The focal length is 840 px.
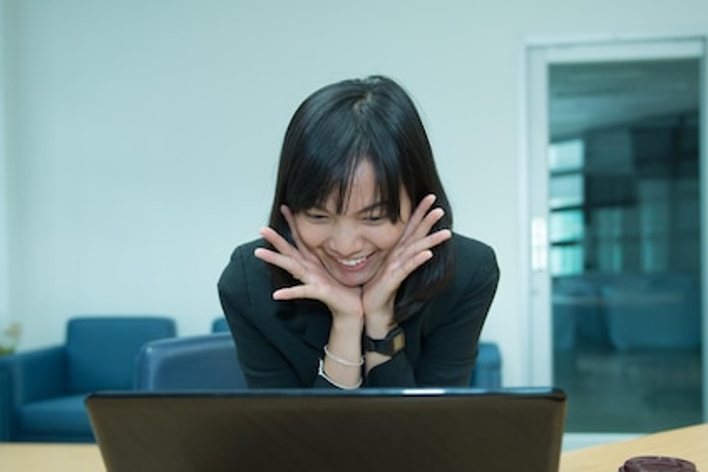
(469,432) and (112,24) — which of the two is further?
(112,24)

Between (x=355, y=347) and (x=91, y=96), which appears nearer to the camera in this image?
(x=355, y=347)

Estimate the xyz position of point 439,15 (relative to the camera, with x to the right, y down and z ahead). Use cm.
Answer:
(46, -117, 452)

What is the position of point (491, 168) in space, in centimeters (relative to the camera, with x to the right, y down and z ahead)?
(73, -36, 445)

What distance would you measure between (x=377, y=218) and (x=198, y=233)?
11.6 feet

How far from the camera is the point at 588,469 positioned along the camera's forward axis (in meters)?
1.27

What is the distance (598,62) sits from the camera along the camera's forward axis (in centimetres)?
448

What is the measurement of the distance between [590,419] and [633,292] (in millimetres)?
722

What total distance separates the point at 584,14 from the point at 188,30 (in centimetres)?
214

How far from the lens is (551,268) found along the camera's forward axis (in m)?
4.47

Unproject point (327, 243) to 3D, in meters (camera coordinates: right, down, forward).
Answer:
(-0.04, 0.01, 1.26)

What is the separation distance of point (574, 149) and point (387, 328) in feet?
11.3

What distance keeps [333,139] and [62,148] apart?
397 centimetres

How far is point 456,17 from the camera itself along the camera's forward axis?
4.51m

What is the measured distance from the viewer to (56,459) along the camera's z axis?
9.05 ft

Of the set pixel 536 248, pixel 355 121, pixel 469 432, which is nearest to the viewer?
pixel 469 432

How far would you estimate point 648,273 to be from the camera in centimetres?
444

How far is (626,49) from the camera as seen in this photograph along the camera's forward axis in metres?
4.42

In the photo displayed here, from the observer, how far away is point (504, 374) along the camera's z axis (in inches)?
174

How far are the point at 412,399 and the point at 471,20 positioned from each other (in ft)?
13.4

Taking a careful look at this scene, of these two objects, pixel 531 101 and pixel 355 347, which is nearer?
pixel 355 347

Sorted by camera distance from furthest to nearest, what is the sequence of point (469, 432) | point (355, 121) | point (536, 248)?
1. point (536, 248)
2. point (355, 121)
3. point (469, 432)

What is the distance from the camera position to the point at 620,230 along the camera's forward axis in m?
4.45
